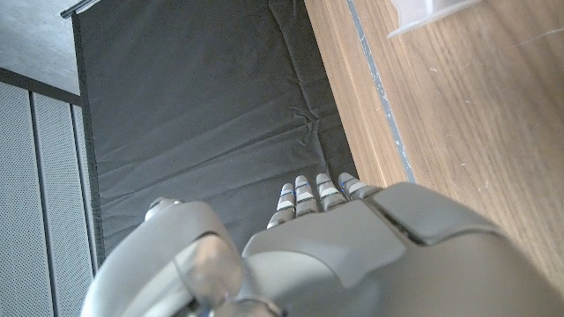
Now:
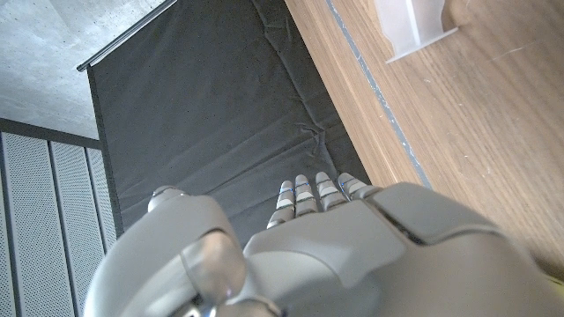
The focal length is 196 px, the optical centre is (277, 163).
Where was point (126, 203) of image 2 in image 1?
[104, 168]
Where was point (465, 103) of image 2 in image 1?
[474, 100]
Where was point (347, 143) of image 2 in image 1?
[341, 136]
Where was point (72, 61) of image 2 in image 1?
[57, 5]
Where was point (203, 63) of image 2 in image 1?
[198, 28]
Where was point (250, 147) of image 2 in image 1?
[239, 126]
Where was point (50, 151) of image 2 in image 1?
[32, 105]
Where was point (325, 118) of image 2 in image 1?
[321, 106]
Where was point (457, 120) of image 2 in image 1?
[461, 120]
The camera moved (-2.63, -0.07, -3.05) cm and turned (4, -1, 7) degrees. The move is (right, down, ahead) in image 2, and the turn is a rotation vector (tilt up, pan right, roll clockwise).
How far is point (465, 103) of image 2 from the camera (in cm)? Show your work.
Same point in image 1: (474, 100)
Lens distortion: small
With the camera's turn undone = (474, 100) rotated by (-4, 1, -7) degrees = (468, 90)
Shift in y = 90 - 103 = -13 px
Pixels from centre = 90 - 163 = -73 px
Depth = (focal length × move down - pixels from centre × move ahead) / shift = (196 × (-0.07) - (-73) × (-3.05)) / (-13) = (-13.72 - 222.65) / (-13) = -236.37 / (-13) = 18.2 cm
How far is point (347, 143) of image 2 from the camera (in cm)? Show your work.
Same point in image 1: (341, 136)
Lens distortion: small
With the camera's turn undone = (341, 136) rotated by (-4, 1, -7) degrees = (341, 142)
Shift in x = 341 - 347 = -6 px, too small to triangulate
Depth ≈ 57.1 cm
